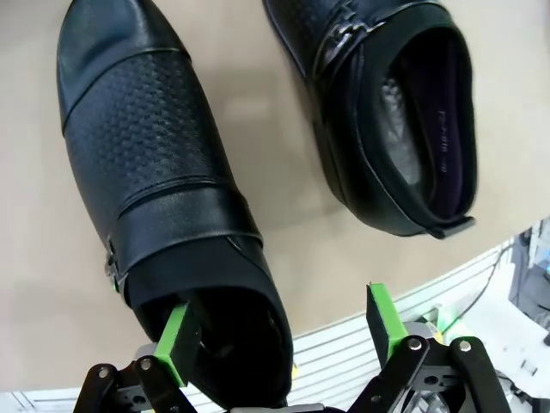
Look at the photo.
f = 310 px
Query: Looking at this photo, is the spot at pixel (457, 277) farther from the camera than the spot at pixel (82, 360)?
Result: yes
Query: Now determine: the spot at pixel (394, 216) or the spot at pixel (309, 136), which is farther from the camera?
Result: the spot at pixel (309, 136)
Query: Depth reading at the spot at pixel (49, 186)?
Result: 6.8 in
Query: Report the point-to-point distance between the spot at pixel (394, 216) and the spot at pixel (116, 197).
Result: 5.5 in
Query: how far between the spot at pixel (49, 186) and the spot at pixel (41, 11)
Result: 4.8 in
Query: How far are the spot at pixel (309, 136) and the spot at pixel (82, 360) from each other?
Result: 10.5 in
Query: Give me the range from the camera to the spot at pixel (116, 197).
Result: 5.1 in
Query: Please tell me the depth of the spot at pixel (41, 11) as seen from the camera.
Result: 5.3 in
